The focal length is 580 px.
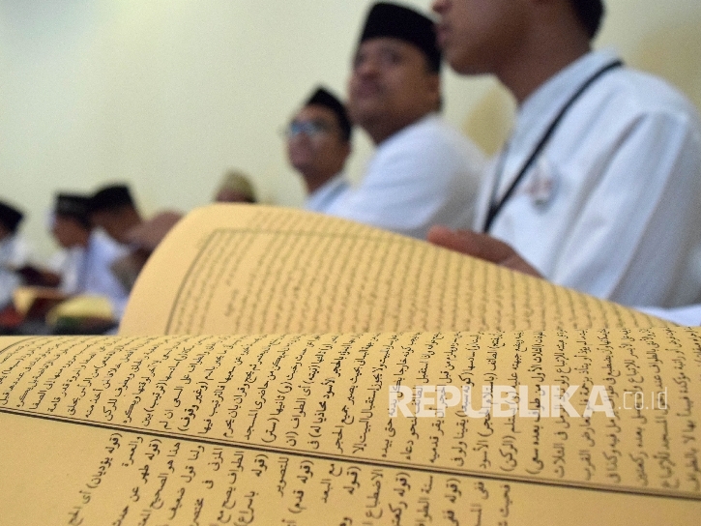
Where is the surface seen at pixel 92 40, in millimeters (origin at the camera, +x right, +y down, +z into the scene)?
(-942, -813, 2069)

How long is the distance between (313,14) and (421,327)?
1.21 metres

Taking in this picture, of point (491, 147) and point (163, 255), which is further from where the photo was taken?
point (491, 147)

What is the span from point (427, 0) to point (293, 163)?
0.42m

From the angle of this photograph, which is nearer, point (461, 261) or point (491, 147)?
point (461, 261)

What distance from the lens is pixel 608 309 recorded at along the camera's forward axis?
224 mm

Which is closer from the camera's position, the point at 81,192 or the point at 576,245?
the point at 576,245

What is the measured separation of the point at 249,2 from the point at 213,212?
1.35 m

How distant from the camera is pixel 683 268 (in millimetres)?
416

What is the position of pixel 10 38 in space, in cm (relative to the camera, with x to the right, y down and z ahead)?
(-138, -91, 230)

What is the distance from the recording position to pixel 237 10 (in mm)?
1520

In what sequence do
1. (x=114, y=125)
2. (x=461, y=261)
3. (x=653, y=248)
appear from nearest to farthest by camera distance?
(x=461, y=261) → (x=653, y=248) → (x=114, y=125)

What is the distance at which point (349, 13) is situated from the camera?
1195 mm

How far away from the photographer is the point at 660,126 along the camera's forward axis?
43 cm

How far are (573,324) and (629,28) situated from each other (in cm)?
61

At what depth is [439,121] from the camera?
90cm

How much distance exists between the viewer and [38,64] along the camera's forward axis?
7.33ft

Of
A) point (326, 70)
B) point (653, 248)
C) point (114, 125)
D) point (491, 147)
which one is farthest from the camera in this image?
point (114, 125)

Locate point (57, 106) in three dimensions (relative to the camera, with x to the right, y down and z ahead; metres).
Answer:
(-1.13, -0.60, 2.18)

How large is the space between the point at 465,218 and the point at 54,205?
5.74 ft

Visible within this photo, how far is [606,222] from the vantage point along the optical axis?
1.36ft

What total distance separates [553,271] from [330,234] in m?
0.23

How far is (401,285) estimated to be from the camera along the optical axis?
0.26 meters
